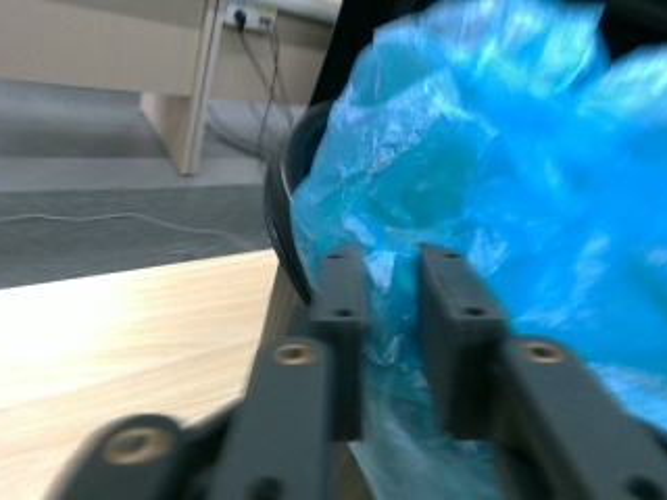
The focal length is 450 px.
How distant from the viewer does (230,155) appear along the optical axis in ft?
6.57

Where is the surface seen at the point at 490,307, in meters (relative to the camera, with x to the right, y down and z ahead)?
(0.028, 0.010, 0.080)

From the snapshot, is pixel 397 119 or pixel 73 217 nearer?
pixel 397 119

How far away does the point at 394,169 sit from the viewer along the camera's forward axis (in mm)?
142

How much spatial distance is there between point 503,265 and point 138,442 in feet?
0.35

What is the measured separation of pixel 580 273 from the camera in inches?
4.99

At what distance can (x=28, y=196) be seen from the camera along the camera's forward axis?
1390 millimetres

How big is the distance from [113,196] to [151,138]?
464 mm

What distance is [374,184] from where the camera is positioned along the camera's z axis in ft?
0.47

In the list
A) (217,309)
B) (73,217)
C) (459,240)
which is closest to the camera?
(459,240)

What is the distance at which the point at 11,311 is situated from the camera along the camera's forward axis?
387 mm

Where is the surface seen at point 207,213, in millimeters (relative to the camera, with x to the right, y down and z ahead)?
(-443, -129, 1619)

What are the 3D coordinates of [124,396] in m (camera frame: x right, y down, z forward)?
(-0.164, 0.115, 0.361)

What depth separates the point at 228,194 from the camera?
1.75m

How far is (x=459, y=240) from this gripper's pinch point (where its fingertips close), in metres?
0.04

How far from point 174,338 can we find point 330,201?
0.32 m

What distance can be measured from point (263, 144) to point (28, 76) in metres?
0.99

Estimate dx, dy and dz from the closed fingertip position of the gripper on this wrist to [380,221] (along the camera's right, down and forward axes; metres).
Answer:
(0.001, -0.016, 0.030)

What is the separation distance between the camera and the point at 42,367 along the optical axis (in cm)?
35.8

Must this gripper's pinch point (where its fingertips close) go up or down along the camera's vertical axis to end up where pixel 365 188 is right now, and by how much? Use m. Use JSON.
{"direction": "up", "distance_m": 0.027}

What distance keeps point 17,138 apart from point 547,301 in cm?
191.4

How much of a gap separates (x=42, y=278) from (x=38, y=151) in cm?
63.6

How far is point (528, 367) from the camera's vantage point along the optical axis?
6.6 cm

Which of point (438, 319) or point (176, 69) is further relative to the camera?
point (176, 69)

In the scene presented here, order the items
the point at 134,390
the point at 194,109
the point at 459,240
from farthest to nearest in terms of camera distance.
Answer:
1. the point at 194,109
2. the point at 134,390
3. the point at 459,240

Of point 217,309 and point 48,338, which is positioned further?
point 217,309

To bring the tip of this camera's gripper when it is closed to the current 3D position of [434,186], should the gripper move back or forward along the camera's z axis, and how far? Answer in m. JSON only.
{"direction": "forward", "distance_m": 0.031}
